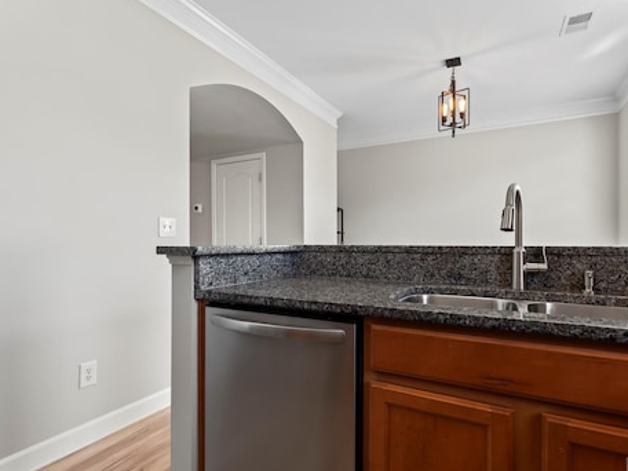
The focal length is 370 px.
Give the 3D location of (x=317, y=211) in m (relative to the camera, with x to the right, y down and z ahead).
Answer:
(0.05, -0.27, 4.14)

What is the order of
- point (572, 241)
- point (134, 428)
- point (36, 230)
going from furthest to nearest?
point (572, 241)
point (134, 428)
point (36, 230)

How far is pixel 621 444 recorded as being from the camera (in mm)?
696

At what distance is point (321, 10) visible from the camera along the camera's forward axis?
97.6 inches

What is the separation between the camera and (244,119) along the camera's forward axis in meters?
3.65

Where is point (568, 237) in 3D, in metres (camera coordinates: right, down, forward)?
(3.00, 0.03, 4.24)

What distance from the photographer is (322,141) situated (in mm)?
4250

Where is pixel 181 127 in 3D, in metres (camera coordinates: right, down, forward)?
(-0.84, -0.69, 2.42)

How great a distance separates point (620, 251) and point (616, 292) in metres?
0.14

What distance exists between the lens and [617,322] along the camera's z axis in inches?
29.2

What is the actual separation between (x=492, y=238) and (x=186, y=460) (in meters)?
4.30

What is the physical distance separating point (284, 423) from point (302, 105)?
3.31 metres

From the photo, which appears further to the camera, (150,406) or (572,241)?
(572,241)

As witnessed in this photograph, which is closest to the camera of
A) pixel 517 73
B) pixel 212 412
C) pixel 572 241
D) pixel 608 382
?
pixel 608 382

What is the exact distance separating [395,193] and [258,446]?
4.44 metres

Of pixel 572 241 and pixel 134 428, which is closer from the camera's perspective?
pixel 134 428

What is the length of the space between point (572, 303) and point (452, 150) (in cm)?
406

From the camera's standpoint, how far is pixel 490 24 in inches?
103

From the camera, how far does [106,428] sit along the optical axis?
1920mm

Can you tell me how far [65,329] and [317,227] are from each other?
2.70 metres

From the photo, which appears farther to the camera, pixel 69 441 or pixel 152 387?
pixel 152 387

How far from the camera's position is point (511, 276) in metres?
1.34

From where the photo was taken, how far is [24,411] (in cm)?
162
